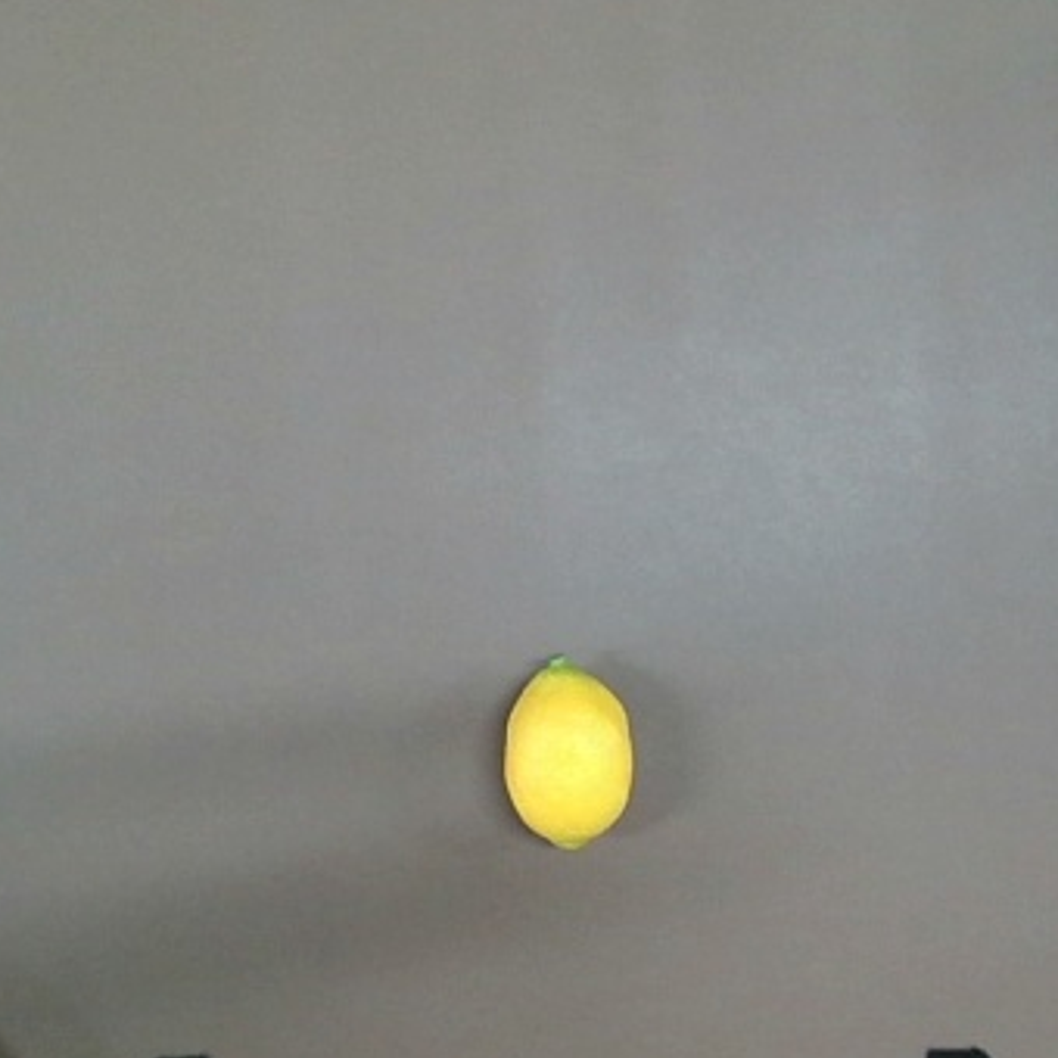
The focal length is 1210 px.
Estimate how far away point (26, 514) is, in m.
0.60
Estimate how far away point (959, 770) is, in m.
0.63
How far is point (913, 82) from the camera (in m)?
0.60
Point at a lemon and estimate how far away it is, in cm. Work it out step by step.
Pixel: (567, 757)
Opposite edges: (567, 661), (567, 847)
Span in pixels = 847 − 661 = 186 px
True span ≈ 9.0 cm
Depth = focal length × true span / span in pixels = 1210 × 9.0 / 186 = 58.5 cm
